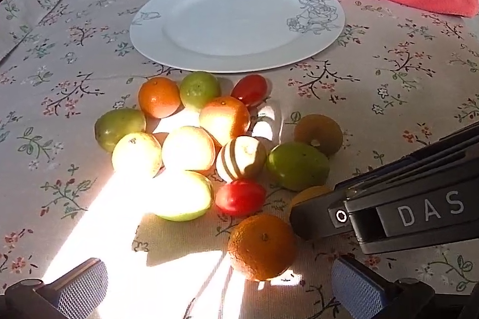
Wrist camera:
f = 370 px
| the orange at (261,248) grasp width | 3.3 cm. |
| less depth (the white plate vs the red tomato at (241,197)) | The red tomato. |
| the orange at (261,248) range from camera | 17.1 cm. |
